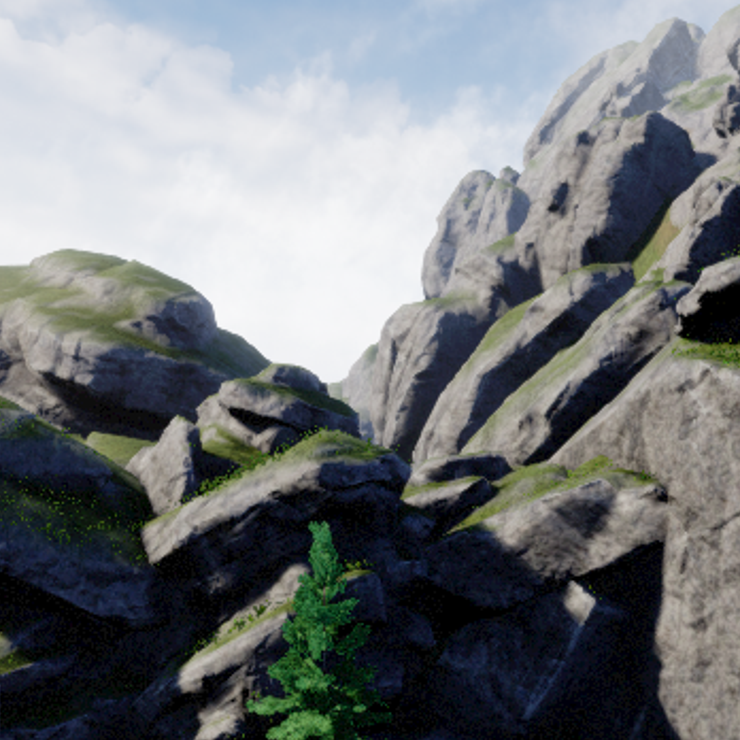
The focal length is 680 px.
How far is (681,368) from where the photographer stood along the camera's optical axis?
30114mm

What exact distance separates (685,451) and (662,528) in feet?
13.5

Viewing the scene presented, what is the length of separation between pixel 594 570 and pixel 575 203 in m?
52.1

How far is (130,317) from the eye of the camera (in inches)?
2442

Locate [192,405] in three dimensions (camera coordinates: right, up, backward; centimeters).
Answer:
(-1429, -257, -5914)

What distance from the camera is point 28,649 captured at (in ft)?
105

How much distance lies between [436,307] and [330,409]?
33.7m

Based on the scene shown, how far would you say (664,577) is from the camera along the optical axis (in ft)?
103

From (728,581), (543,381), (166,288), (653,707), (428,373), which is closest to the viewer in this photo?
(728,581)

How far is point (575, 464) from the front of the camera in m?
38.6

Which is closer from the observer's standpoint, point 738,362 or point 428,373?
point 738,362

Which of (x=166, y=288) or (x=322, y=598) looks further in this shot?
(x=166, y=288)

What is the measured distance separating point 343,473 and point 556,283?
42708mm

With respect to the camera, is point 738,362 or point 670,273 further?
point 670,273

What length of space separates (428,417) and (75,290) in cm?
3612

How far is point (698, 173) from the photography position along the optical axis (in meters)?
72.0

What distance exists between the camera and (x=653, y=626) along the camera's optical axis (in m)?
32.0

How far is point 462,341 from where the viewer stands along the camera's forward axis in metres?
72.6

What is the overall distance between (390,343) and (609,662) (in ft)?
150

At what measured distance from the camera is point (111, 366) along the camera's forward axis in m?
55.8

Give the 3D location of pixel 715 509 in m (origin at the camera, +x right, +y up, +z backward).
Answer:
(14.68, -5.83, -28.00)

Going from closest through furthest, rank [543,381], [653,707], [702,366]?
[702,366] < [653,707] < [543,381]

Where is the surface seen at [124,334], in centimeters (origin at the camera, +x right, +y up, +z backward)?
(-2002, 326, -5944)
